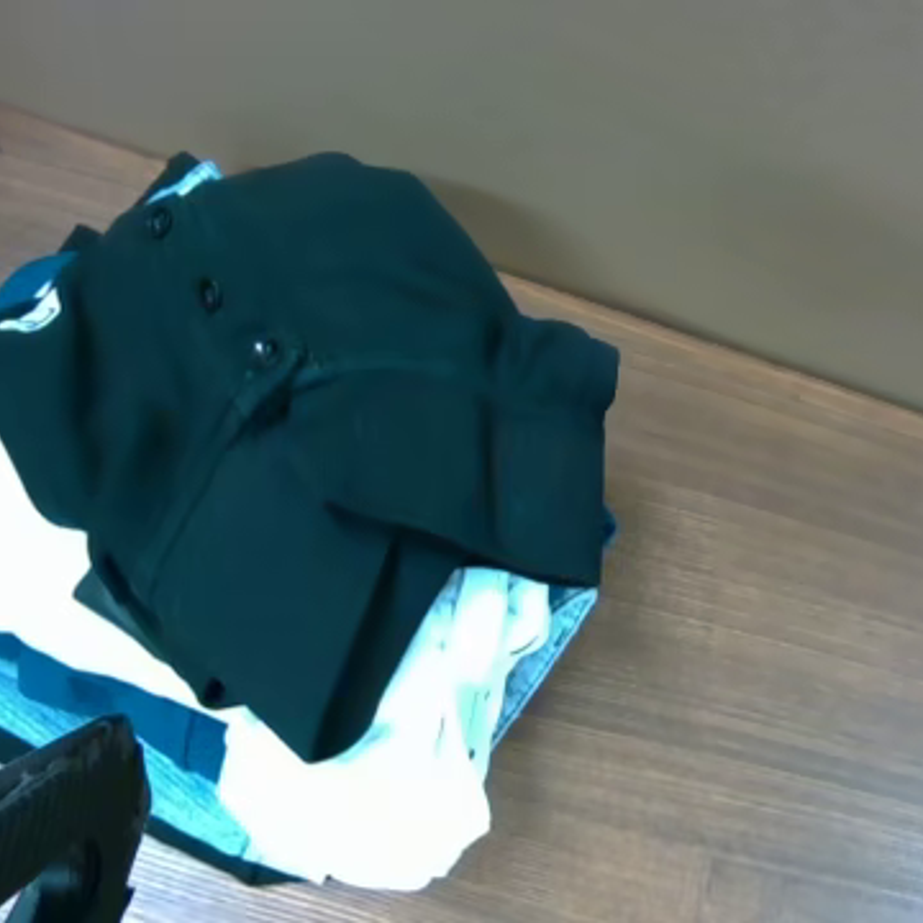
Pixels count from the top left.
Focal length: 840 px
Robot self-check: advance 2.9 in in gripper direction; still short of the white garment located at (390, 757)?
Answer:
yes
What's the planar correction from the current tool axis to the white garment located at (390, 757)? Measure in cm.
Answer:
left 5.4, down 13.8
